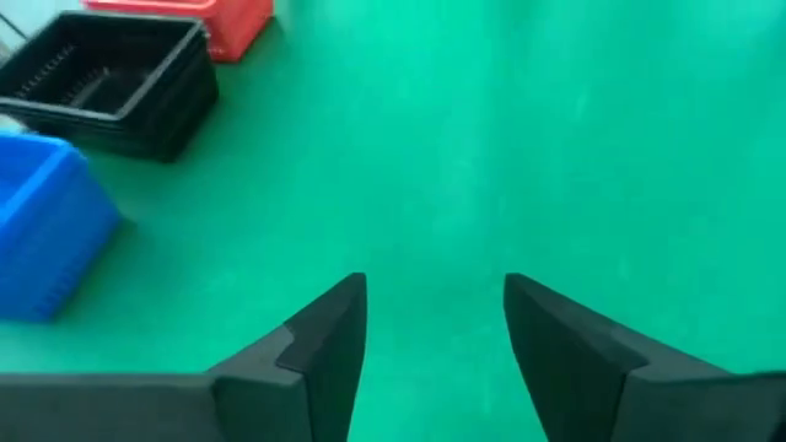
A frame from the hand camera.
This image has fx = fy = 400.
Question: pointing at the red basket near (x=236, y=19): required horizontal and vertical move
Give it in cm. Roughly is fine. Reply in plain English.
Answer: I'd say 16 centimeters to the left and 11 centimeters up.

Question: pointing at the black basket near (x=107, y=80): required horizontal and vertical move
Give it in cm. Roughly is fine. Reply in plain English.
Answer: I'd say 29 centimeters to the left and 6 centimeters up.

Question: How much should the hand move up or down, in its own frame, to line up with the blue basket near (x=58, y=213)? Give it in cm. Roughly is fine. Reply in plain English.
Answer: The TCP, moving up or down in the gripper's frame to center on the blue basket near (x=58, y=213), needs to go 2 centimeters down.

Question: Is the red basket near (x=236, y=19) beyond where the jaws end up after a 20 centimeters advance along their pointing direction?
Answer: yes

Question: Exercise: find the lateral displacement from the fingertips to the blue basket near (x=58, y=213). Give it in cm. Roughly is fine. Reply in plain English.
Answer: 23 centimeters to the left, roughly.

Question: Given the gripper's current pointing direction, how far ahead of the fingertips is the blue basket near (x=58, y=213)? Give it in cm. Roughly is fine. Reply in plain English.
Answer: 14 centimeters more.

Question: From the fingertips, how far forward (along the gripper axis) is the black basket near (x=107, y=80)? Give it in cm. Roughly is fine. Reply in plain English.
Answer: Around 31 centimeters forward.

